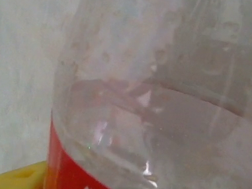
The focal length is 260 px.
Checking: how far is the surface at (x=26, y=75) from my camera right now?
roughly 125 mm

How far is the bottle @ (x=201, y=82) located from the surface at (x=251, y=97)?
roughly 18 mm

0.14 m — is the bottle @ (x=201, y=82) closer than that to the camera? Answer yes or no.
yes

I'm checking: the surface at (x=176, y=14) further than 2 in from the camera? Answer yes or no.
yes

